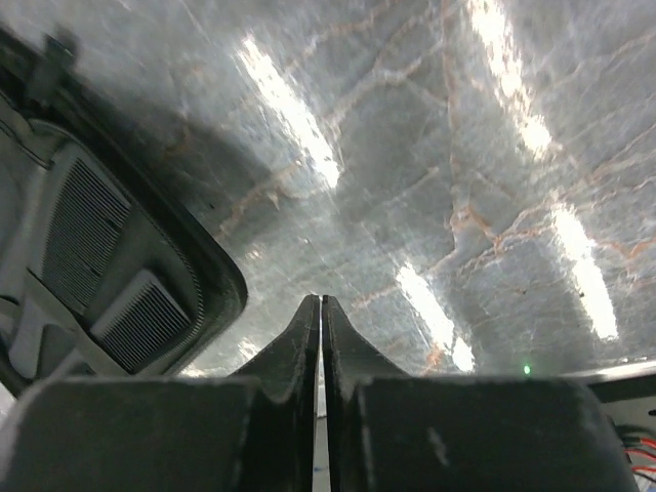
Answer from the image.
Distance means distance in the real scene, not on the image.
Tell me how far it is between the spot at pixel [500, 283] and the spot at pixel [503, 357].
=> The distance of the spot at pixel [500, 283] from the spot at pixel [503, 357] is about 5.2 cm.
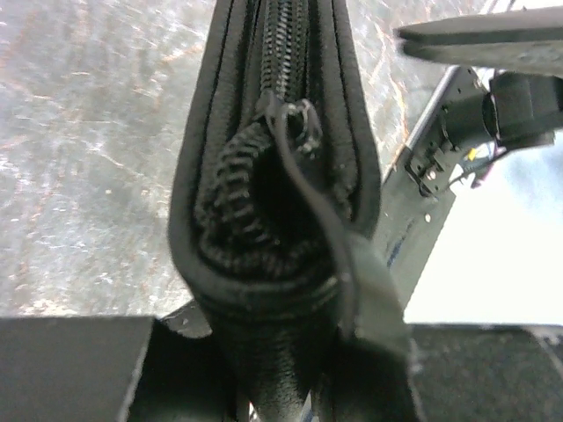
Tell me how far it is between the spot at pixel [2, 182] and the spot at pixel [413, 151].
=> The distance of the spot at pixel [2, 182] from the spot at pixel [413, 151] is about 40.6 cm.
